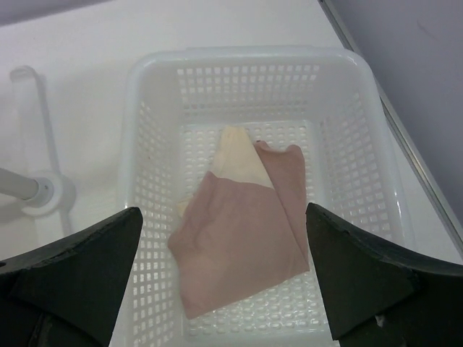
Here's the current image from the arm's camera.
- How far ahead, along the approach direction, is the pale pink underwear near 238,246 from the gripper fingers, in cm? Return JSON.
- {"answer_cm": 6.9}
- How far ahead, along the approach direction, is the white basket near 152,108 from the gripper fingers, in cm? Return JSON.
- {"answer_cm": 17.9}
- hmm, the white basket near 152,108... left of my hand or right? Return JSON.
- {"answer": "left"}
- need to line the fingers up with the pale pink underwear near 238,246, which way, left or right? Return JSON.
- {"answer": "right"}
